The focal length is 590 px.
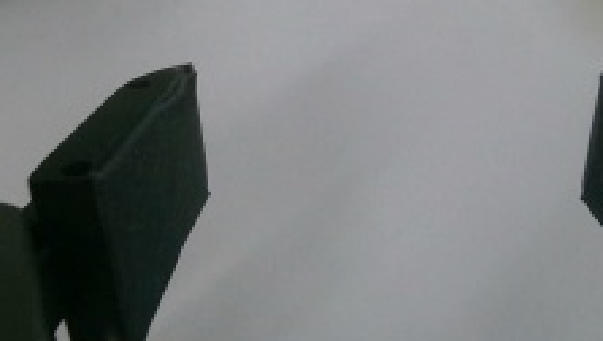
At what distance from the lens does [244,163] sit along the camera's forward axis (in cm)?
17.6

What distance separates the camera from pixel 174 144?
94 millimetres

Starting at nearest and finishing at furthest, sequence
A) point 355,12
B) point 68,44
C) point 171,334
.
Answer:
1. point 171,334
2. point 68,44
3. point 355,12

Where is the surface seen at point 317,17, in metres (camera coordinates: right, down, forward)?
(0.006, -0.053, 0.200)

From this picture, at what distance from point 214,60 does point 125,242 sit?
0.12 metres

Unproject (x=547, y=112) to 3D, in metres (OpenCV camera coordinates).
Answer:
(0.089, -0.021, 0.203)

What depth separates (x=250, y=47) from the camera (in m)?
0.19

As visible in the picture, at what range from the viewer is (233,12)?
0.638 feet

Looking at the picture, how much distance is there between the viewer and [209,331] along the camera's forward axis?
15.7 centimetres

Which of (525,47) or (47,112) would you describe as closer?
(47,112)

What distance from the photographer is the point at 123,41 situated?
183 millimetres

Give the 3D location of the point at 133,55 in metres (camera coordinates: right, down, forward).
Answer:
(-0.051, -0.036, 0.182)

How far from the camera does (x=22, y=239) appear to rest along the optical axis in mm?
72

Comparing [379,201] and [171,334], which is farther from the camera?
[379,201]

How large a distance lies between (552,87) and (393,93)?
0.06m

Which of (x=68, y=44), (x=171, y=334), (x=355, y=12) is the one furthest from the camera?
(x=355, y=12)

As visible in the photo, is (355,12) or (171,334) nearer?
(171,334)

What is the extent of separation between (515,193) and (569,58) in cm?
6.6

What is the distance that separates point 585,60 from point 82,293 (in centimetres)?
20.3

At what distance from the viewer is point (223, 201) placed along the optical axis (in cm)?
17.1

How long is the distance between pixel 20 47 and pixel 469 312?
153 millimetres

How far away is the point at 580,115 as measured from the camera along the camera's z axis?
206 millimetres

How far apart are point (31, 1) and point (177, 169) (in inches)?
4.68
